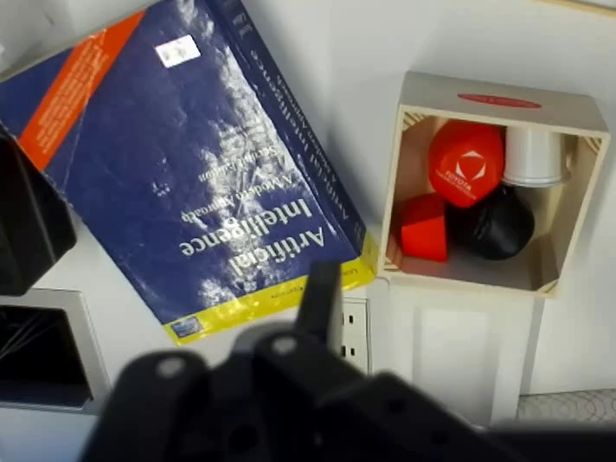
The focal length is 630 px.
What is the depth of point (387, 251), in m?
0.441
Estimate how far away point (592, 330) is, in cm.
53.8
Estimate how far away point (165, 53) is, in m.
0.396
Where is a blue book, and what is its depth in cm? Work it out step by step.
Position in the image: (171, 164)
Opposite edges: (92, 232), (304, 115)
Apparent size = sqrt((304 - 92)^2 + (232 - 115)^2) = 242 px
Real size: about 17.9 cm
Distance from the camera = focal length * real size / apparent size = 630 * 17.9 / 242 = 46.6 cm
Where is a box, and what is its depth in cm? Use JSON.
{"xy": [430, 89], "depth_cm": 41.1}
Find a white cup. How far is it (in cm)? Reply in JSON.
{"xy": [535, 154], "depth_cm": 42.0}
